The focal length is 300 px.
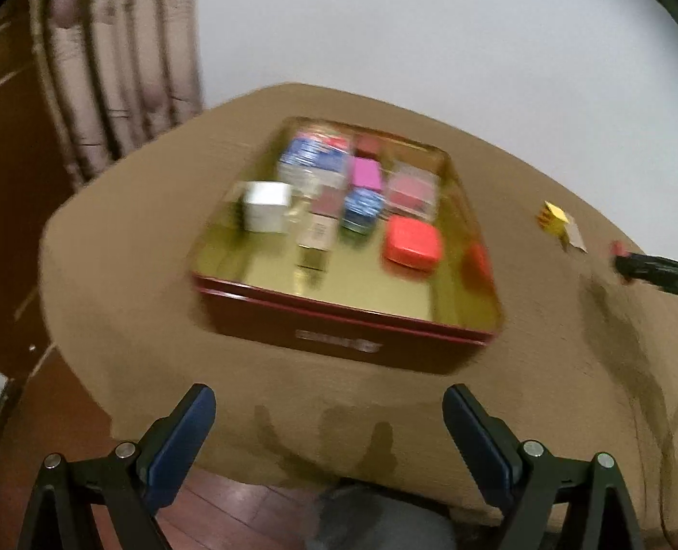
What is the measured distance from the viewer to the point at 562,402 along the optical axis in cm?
17.4

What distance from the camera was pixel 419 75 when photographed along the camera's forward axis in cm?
48.4

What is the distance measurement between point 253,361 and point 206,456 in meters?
0.066

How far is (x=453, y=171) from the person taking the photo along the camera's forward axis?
26.4cm

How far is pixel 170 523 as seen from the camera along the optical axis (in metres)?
0.423

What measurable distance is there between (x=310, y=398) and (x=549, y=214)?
1.207 feet

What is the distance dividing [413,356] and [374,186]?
17.5 centimetres

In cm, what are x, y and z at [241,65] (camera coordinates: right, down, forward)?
(-23.9, -54.4, 59.1)

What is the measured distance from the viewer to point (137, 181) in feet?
0.903

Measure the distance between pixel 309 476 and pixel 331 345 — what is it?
0.265 feet

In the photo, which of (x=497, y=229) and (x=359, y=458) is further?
(x=497, y=229)

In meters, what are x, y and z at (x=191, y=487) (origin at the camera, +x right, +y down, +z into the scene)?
(-0.346, 0.487, 0.495)

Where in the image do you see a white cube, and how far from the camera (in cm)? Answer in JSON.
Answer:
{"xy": [264, 213], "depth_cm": 21.5}

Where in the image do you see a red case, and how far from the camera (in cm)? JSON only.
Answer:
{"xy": [411, 242], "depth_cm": 22.7}

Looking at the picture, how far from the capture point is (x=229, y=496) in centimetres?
50.1

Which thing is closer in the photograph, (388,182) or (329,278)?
(329,278)

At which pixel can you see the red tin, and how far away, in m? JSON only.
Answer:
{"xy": [346, 334], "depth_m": 0.152}

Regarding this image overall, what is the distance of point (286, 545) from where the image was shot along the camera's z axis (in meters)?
0.446

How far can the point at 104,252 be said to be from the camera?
8.13 inches

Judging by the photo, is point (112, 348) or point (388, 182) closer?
point (112, 348)
